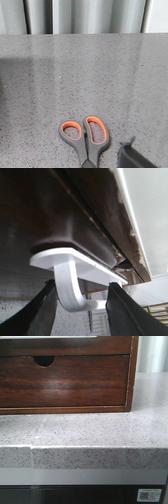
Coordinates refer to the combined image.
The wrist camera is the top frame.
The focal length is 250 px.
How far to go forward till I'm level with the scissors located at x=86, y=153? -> About 0.205 m along the axis.
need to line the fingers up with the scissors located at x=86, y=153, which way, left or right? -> right
